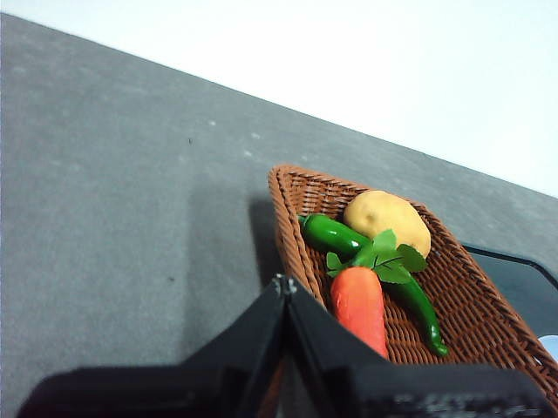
### Which direction, right or left, would you tug the wicker basket @ [483, 330] to get it farther from the middle of the image?
right

### If the gripper must avoid moving toward the carrot @ [355, 291], should it shift right or left in the camera image?
left

